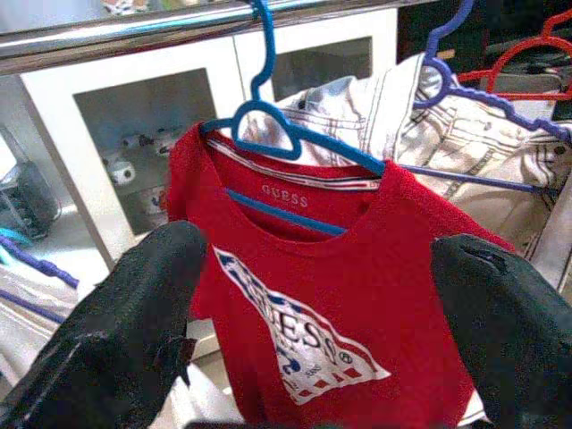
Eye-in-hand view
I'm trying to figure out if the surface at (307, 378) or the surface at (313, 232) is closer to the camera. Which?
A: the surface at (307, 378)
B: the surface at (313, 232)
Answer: B
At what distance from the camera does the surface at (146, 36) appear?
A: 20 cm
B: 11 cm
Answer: A
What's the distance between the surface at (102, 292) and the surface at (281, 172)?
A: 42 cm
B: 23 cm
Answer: B
